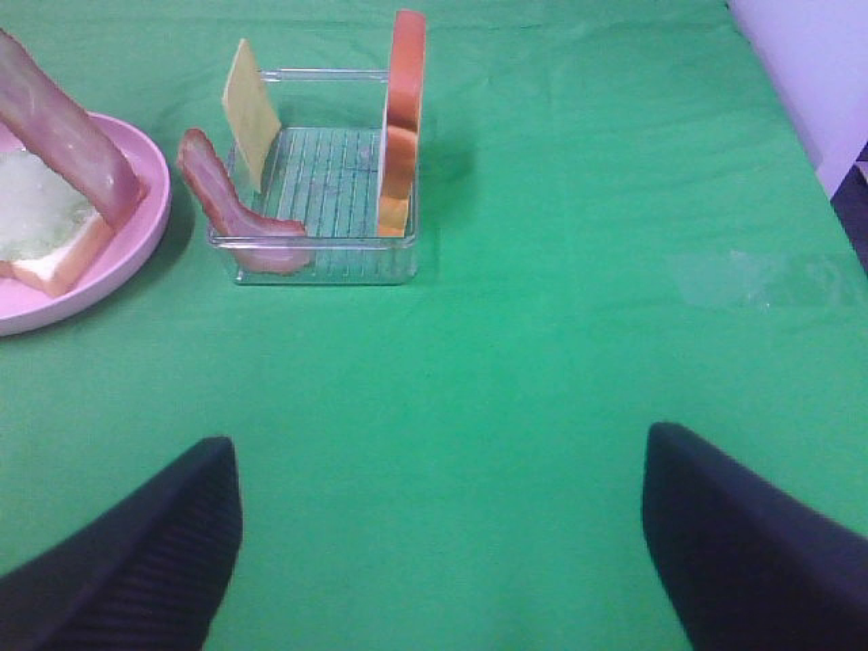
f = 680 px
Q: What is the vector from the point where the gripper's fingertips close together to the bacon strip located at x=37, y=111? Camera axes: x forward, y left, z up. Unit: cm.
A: 28.6, 23.6, 14.3
